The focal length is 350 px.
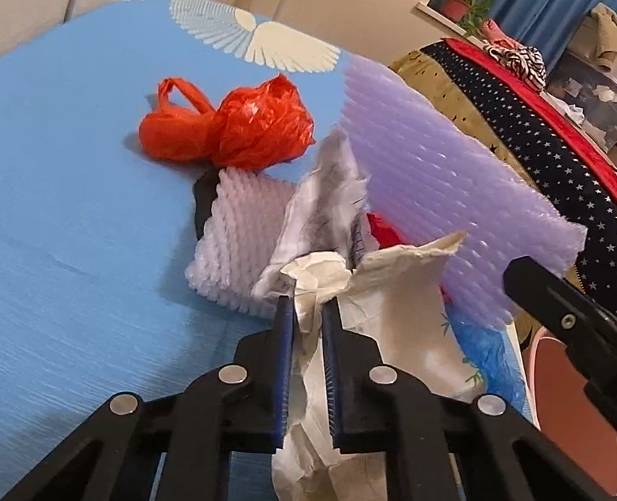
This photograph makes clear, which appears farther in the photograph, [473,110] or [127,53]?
[473,110]

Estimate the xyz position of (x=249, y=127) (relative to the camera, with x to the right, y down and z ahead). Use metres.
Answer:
(-0.034, -0.070, 0.190)

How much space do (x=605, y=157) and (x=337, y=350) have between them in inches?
107.86

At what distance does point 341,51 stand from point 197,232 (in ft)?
1.480

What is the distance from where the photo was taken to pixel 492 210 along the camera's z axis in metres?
0.135

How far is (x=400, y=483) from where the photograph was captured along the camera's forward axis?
5.0 centimetres

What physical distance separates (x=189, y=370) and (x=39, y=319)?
0.069m

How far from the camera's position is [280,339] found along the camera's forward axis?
96 mm

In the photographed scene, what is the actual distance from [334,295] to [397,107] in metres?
0.092

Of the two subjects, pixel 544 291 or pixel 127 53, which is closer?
pixel 544 291

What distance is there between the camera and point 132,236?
163mm

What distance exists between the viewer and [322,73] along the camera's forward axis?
42.6 cm

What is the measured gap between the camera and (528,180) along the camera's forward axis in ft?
1.712

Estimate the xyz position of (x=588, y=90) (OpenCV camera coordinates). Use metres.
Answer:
(1.885, -1.013, 1.633)

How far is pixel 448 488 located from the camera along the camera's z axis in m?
0.047

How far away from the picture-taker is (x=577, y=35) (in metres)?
1.616

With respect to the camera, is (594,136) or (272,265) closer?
(272,265)
